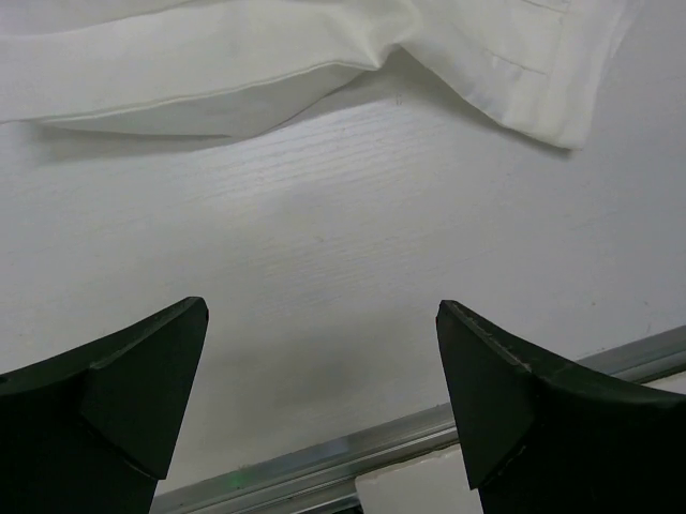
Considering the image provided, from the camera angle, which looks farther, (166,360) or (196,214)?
(196,214)

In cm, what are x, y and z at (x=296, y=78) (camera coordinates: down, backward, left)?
(-10.8, -24.8, 2.4)

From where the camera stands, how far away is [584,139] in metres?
0.270

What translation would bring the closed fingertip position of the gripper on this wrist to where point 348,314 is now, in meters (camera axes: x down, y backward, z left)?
(0.018, -0.121, -0.013)

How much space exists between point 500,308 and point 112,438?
247 millimetres

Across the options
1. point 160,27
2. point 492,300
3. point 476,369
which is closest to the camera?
point 476,369

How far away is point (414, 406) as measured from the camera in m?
0.282

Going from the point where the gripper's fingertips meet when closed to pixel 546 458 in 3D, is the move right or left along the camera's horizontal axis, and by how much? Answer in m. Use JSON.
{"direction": "right", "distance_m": 0.042}

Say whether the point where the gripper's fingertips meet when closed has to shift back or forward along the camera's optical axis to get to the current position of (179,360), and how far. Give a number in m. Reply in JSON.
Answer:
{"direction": "back", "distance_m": 0.023}

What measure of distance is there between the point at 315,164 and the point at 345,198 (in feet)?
0.091

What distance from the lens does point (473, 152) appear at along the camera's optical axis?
265mm

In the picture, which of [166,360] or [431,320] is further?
[431,320]

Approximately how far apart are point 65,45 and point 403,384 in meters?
0.288

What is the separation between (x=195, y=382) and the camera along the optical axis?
26.6 cm

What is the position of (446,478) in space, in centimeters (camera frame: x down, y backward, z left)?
(15.0, -28.8, -7.5)

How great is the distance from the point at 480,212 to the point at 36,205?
270 millimetres

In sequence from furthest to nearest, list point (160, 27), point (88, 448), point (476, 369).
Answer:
point (160, 27) > point (476, 369) > point (88, 448)

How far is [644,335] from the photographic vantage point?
0.963ft

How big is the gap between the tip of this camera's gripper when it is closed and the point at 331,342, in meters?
0.127

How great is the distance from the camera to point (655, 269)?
288 mm

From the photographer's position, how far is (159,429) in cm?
11.2

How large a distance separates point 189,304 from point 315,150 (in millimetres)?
148

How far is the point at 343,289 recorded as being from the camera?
26.8 cm

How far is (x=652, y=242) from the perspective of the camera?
0.935 feet

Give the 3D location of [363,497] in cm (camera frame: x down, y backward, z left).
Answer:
(15.9, -27.9, -1.8)

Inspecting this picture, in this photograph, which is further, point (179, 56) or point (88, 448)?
point (179, 56)

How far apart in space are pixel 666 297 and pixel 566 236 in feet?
0.292
